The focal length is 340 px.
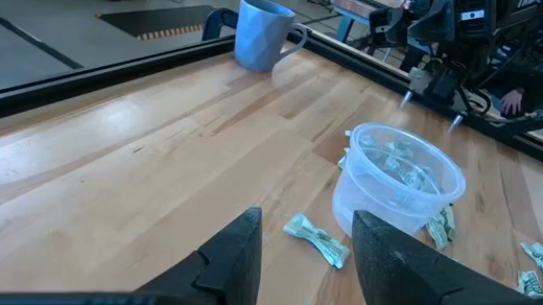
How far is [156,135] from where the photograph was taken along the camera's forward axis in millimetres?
363

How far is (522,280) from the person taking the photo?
32.3 centimetres

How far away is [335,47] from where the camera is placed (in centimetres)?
79.5

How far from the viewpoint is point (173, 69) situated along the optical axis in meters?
0.499

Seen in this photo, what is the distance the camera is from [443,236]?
1.124ft

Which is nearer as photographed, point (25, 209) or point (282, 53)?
point (25, 209)

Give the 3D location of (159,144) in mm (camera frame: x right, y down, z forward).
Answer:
(-115, -8, 352)

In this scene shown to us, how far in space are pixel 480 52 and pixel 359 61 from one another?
24.9 centimetres

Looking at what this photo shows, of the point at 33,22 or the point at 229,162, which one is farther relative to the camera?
the point at 33,22

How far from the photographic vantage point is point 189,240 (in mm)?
265

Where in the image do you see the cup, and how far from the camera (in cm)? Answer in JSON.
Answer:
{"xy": [397, 188], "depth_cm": 28.1}

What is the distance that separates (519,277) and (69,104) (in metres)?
0.503

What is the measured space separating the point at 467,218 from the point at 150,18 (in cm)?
356.4

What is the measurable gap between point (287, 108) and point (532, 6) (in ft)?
1.650

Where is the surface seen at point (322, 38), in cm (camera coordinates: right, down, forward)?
(12.0, -26.8, 80.6)

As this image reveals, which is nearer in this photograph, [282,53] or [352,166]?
[352,166]

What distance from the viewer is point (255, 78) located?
1.821ft

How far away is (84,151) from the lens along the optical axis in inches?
12.32
